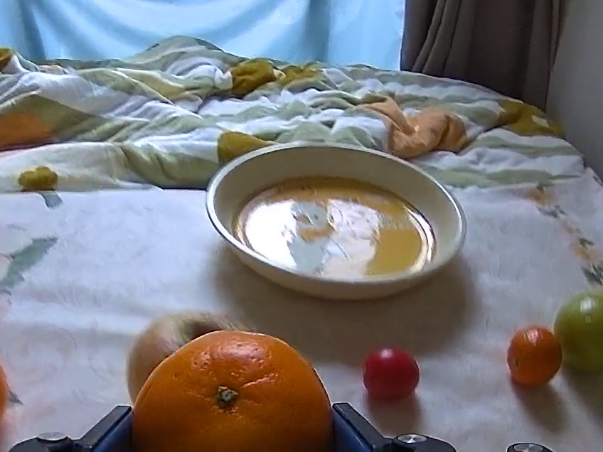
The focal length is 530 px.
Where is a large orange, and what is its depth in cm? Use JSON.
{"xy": [231, 436], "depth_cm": 12.1}
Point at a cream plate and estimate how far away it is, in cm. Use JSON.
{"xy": [330, 221], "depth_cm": 41.2}
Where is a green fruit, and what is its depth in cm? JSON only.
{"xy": [590, 327], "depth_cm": 27.5}
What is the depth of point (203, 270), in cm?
37.7
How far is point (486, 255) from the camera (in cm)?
38.9
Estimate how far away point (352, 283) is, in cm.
31.6
